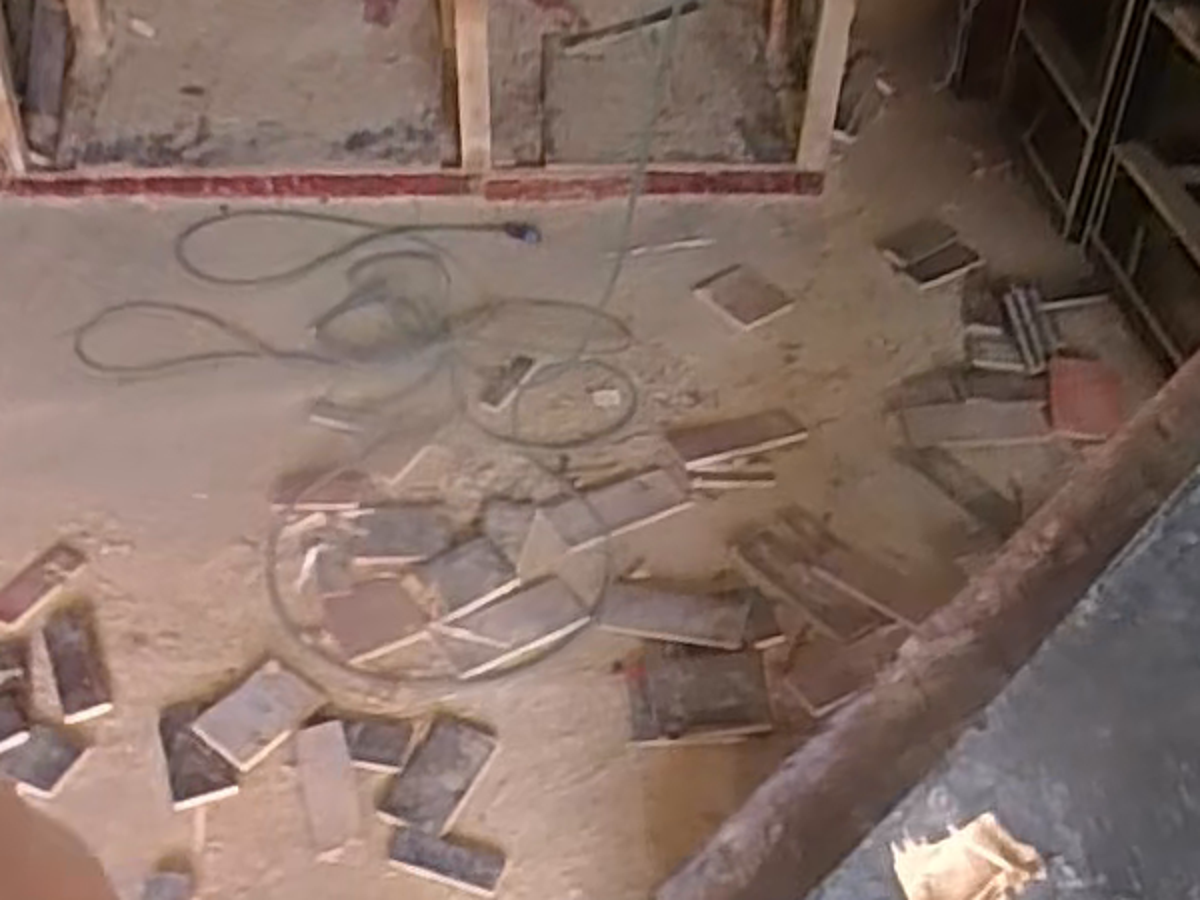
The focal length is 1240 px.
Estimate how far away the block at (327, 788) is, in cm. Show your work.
Edge pixels: (314, 725), (340, 852)
Real span ≈ 18.3 cm
Apparent span = √((340 - 314)² + (852 - 725)²) = 130 px
Distance = focal length · real span / apparent span = 1240 · 18.3 / 130 = 174.6 cm
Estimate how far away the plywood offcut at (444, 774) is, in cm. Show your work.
Edge pixels: (471, 720), (405, 825)
Real span ≈ 17.5 cm
Apparent span = √((471 - 405)² + (825 - 720)²) = 124 px
Distance = focal length · real span / apparent span = 1240 · 17.5 / 124 = 175.0 cm
